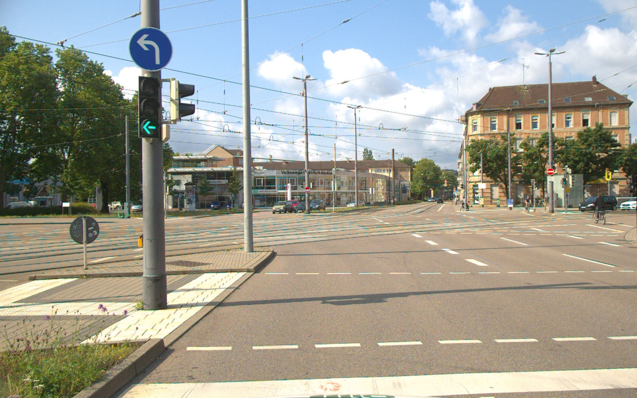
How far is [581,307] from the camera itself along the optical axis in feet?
26.3

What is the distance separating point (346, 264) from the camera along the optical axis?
13.5 metres

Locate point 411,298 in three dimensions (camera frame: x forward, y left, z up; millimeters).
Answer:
(8684, -1423, -1581)

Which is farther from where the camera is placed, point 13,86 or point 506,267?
point 13,86

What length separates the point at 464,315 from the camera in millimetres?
7460

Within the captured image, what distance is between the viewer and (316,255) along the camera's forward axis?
51.2ft

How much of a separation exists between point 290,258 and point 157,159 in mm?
67391

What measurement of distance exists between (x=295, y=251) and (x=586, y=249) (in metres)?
9.66

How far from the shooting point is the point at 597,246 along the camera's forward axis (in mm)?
18843

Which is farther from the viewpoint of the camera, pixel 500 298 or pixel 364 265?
pixel 364 265

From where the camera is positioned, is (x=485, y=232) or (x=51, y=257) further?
(x=485, y=232)

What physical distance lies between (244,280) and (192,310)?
2.93 meters

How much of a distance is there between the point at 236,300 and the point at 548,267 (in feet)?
27.3

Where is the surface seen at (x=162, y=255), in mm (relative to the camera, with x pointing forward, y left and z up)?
(15715, 4729, -1666)

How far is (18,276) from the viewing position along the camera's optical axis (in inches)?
467

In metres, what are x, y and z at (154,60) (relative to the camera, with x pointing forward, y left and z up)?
(7.84, 2.47, 1.89)

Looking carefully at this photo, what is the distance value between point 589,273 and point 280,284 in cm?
705

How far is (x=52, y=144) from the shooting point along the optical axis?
6028 centimetres

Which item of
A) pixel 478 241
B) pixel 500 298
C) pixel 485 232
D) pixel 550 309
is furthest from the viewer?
pixel 485 232

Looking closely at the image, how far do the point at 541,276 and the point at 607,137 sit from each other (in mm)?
76848

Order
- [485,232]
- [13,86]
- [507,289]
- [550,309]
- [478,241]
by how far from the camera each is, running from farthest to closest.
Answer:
[13,86] > [485,232] > [478,241] > [507,289] > [550,309]

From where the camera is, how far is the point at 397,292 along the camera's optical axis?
932 centimetres

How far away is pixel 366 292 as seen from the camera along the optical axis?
30.3 feet
